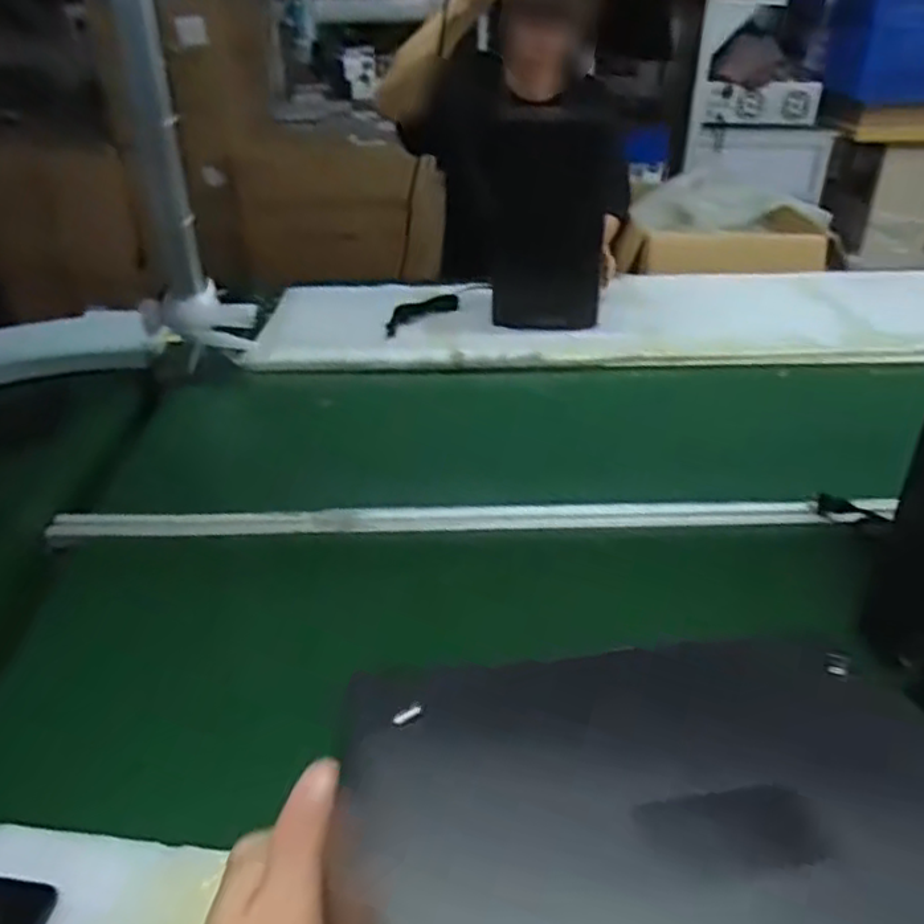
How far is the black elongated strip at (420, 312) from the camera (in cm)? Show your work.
Edge pixels: (385, 325), (458, 296)
Actual size ≈ 14.7 cm
Size in pixels = √((458 − 385)² + (325 − 296)²) = 79 px
Focal length ≈ 800 px
Depth = focal length × actual size ÷ size in pixels = 800 × 14.7 ÷ 79 = 148.9 cm
